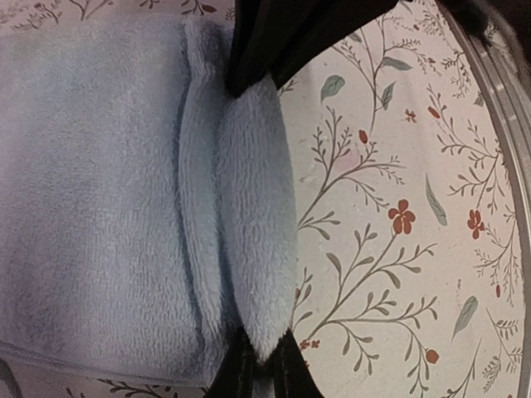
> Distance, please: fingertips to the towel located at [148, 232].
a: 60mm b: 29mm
a
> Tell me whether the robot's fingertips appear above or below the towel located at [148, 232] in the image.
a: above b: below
b
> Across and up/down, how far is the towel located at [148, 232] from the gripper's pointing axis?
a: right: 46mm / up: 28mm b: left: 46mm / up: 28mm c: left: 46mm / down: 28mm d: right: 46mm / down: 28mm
b
